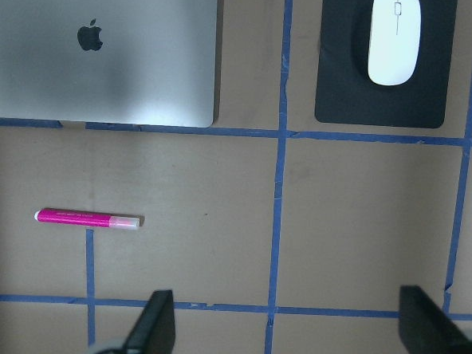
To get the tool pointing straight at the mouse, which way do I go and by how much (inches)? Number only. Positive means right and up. [5.9, 7.4]
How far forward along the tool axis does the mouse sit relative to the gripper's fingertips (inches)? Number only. 11.7
